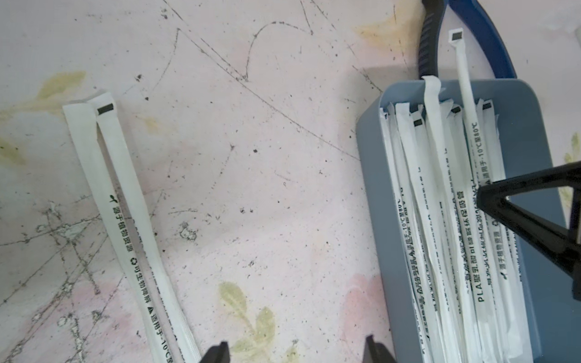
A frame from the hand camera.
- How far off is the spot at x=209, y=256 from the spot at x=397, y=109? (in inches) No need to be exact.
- Around 7 in.
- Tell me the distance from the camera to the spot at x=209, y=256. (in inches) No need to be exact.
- Around 8 in.
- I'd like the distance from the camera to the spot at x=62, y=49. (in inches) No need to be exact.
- Around 8 in.
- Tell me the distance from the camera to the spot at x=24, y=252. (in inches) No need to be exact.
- Around 7 in.
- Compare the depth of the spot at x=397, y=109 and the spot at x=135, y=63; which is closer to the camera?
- The spot at x=135, y=63.
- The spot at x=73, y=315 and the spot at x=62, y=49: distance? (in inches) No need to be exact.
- Around 6 in.
